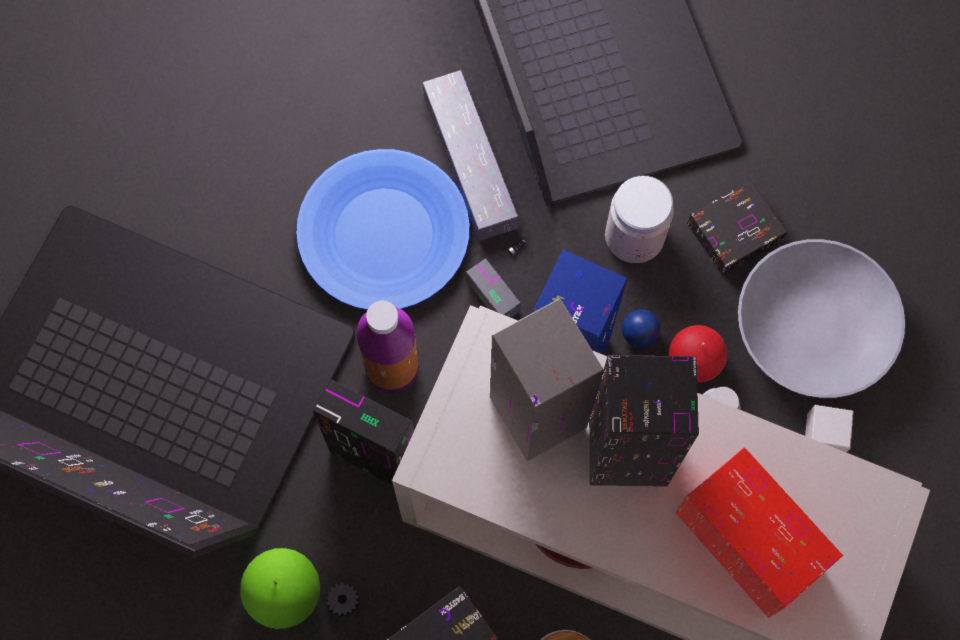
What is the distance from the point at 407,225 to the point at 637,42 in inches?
13.54

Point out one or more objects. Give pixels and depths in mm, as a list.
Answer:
- plate (383,229): 1664 mm
- box (362,431): 1414 mm

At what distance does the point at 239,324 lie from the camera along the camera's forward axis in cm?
162.2

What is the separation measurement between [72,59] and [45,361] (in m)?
0.367

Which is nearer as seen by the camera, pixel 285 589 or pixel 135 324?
pixel 285 589

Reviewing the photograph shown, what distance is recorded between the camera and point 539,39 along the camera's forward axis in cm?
172.7

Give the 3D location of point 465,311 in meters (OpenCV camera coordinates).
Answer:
(-0.016, -0.009, 1.640)

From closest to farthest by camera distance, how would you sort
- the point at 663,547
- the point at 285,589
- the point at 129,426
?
the point at 663,547 → the point at 285,589 → the point at 129,426

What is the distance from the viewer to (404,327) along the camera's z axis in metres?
1.481

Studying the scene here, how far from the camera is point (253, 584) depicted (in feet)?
4.858

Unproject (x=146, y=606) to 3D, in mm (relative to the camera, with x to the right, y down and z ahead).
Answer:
(-342, 294, 1541)

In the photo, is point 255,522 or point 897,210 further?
point 897,210

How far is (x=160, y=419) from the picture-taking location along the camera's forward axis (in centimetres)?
158.8

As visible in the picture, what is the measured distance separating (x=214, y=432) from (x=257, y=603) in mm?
202

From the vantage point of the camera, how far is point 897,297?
1.600m

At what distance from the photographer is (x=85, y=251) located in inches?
64.84

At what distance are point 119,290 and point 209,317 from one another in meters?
0.104

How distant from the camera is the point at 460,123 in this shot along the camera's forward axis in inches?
65.69
